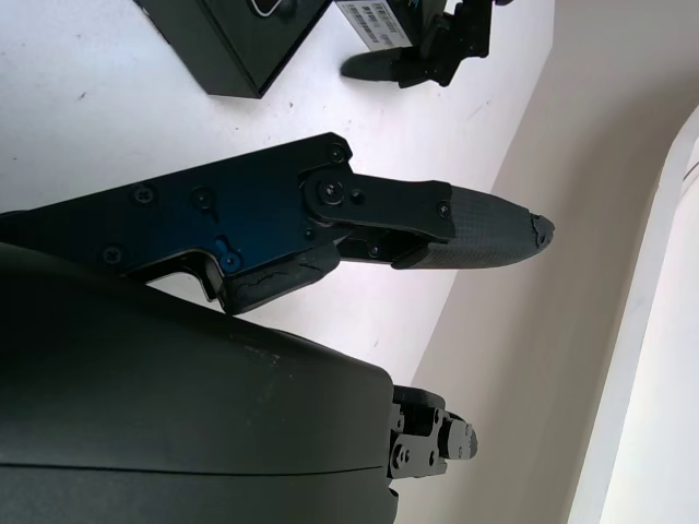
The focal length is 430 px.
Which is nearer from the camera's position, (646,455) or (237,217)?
(237,217)

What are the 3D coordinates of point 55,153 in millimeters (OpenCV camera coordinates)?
(-119, -43, 167)

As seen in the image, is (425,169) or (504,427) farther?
(504,427)

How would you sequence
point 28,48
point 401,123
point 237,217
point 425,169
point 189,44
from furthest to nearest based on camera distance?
point 425,169 → point 401,123 → point 189,44 → point 28,48 → point 237,217

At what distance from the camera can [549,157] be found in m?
0.854

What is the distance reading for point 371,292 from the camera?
17.60 inches

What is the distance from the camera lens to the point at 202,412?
0.061 metres

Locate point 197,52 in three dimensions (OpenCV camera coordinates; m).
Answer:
(-0.071, -0.091, 0.186)

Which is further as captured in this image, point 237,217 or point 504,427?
point 504,427

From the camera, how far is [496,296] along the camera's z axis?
79.7 cm

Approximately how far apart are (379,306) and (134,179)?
313 mm

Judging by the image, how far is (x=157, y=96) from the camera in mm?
195

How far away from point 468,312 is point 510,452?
0.246 metres

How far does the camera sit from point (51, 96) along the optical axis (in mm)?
160

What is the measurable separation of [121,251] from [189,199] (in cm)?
1.5

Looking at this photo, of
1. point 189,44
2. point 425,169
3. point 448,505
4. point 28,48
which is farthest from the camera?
point 448,505

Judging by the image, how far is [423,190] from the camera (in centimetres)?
9.9

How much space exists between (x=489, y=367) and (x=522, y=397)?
0.073 m

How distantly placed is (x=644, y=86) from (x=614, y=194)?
23.0 centimetres

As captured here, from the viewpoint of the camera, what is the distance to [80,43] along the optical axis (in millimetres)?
164

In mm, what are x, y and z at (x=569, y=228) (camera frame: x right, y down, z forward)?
(394, -64, 799)

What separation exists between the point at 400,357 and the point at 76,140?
0.455 m

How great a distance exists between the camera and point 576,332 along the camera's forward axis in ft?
2.422
